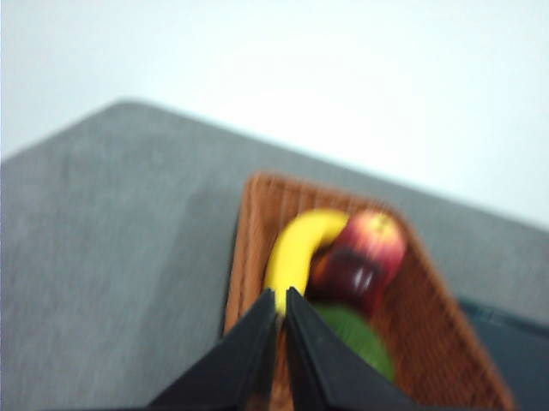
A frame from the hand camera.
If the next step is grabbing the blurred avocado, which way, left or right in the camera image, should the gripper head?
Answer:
Right
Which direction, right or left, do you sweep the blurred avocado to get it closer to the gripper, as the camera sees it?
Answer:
Left
